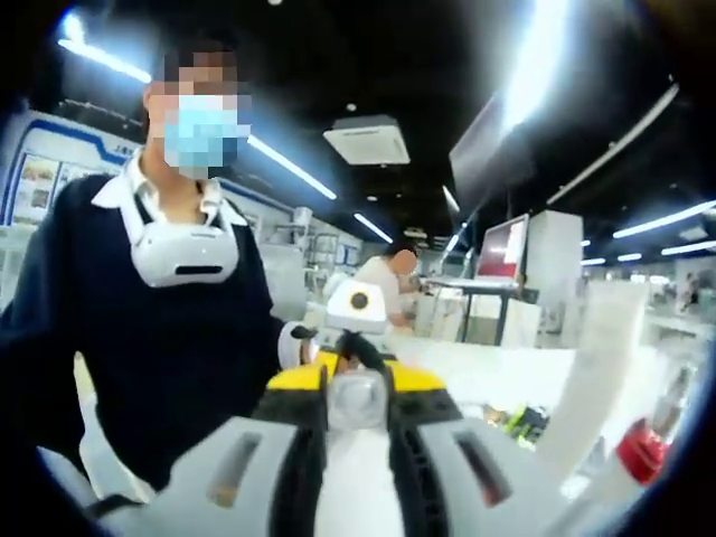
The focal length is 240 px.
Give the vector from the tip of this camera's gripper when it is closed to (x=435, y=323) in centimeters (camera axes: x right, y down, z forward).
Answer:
(64.9, 43.7, 172.2)

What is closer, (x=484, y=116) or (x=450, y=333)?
(x=484, y=116)

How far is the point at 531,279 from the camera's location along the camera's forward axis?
384.7cm

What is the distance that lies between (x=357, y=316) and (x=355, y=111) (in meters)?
2.78

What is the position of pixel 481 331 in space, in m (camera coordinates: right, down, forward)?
(1.016, 0.543, 1.668)

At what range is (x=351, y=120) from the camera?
2.48m

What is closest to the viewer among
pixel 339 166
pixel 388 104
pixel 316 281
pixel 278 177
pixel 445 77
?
pixel 445 77

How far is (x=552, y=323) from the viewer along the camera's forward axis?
2817 millimetres

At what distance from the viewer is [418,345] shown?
0.59 metres

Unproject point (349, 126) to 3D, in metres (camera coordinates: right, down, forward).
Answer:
(-0.088, -1.660, 2.473)

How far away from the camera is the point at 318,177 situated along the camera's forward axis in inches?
175.04

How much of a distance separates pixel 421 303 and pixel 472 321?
1.561 feet

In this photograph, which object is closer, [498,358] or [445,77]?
[498,358]

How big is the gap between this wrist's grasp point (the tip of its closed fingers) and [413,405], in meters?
0.05

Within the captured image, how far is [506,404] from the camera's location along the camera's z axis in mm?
265

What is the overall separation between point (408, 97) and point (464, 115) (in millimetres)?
656

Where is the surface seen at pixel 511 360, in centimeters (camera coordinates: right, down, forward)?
(38.8, 24.0, 45.8)

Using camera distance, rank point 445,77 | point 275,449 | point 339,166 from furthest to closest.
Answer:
point 339,166, point 445,77, point 275,449

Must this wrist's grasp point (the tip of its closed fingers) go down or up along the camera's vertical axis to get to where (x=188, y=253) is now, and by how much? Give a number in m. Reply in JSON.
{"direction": "up", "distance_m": 0.070}

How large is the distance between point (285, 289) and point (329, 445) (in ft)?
4.68

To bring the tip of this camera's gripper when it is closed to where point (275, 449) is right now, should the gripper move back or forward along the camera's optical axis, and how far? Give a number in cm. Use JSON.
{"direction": "back", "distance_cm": 7.9}

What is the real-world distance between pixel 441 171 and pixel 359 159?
1.33 metres

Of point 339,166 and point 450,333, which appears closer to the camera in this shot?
point 450,333

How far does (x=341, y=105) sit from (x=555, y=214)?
4185mm

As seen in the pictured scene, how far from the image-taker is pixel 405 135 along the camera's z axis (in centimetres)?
269.0

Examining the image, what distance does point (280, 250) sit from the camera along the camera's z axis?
157.9cm

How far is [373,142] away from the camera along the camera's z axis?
269.7cm
